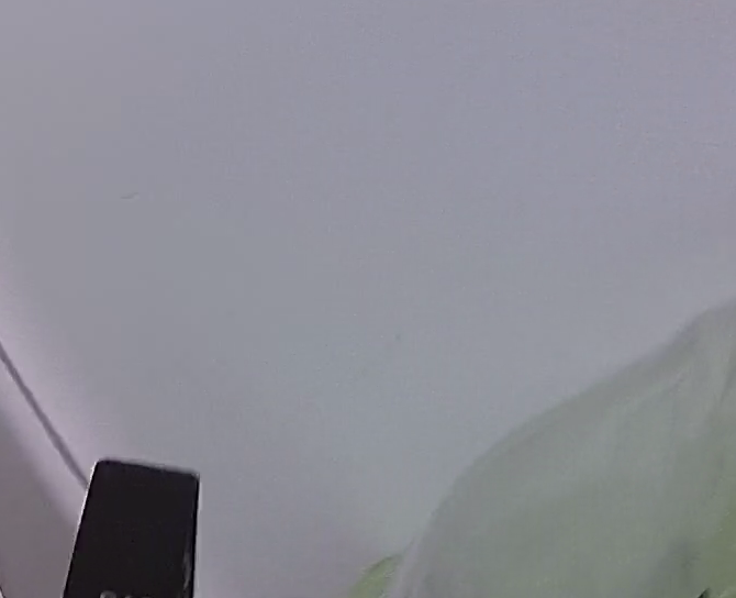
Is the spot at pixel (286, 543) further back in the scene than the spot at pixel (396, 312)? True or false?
true
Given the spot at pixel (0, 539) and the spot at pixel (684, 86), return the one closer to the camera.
That would be the spot at pixel (684, 86).
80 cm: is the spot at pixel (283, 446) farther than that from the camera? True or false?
false
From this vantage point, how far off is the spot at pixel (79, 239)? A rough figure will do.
70 cm or so.
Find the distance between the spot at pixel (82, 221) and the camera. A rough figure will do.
Somewhere near 69 cm.
